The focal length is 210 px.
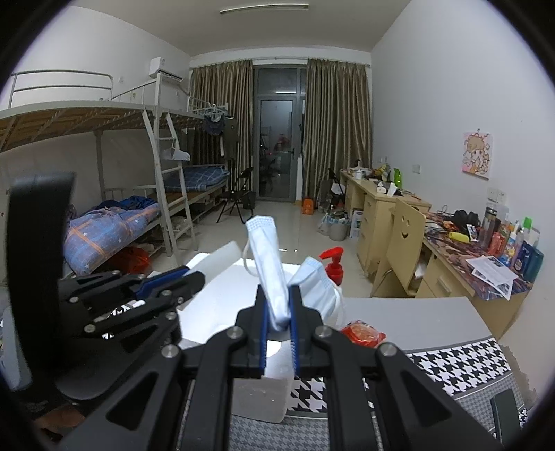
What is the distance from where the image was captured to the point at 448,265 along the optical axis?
0.618 m

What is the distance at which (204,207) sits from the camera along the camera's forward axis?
3053 millimetres

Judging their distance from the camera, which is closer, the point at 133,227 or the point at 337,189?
the point at 133,227

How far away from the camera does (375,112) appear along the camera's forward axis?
282.4 centimetres

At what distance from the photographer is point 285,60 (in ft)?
9.230

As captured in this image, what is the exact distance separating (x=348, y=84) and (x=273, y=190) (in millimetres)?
2460

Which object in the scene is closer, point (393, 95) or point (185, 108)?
point (393, 95)

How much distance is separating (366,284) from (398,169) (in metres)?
1.445

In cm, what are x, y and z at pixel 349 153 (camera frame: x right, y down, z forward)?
(121.6, -142.2, 330.2)

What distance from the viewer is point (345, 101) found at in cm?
294.9

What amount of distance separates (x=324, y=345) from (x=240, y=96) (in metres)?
3.983

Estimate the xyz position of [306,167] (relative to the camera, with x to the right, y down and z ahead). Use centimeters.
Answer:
(48.0, -118.3, 348.5)

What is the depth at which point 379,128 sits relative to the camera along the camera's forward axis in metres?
2.727

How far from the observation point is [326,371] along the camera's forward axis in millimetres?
64

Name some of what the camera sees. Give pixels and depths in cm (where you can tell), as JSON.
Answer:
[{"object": "houndstooth cloth", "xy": [458, 368]}, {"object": "tube", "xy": [225, 257], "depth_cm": 20.4}, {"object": "red packet", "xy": [363, 335], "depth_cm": 33.5}]

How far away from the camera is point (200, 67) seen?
114.98 inches

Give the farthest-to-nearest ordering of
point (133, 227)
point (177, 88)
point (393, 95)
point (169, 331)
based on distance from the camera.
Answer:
point (177, 88) > point (393, 95) > point (133, 227) > point (169, 331)

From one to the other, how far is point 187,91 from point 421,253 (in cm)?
433.9
